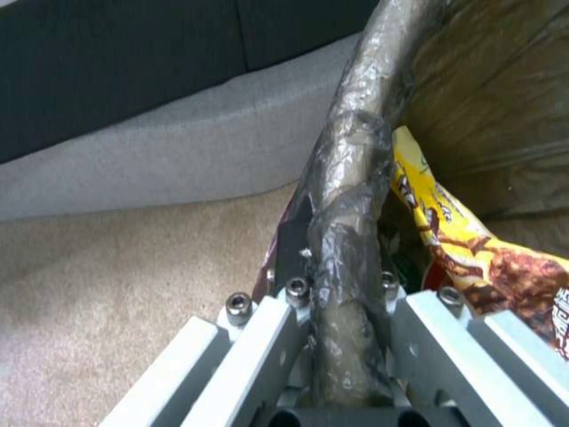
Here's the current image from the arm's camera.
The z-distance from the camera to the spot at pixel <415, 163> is 20.1 cm.
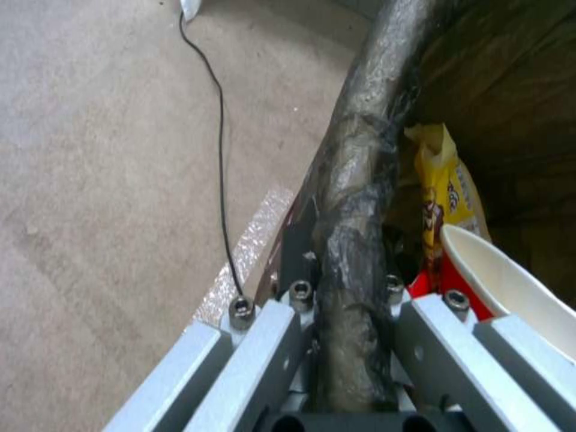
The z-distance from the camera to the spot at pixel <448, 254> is 21.8 cm.
